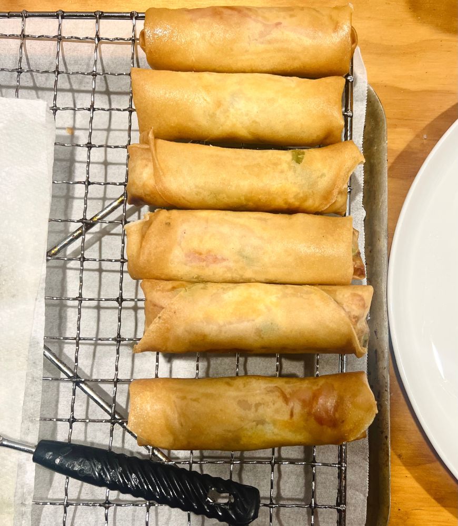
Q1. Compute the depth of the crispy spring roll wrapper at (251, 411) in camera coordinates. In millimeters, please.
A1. ~306 mm

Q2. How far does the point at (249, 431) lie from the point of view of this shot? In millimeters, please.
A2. ~306 mm

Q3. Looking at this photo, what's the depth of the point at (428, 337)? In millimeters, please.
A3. ~334 mm

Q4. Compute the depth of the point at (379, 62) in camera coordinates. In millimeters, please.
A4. ~367 mm

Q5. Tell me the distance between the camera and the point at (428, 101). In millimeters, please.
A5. ~364 mm

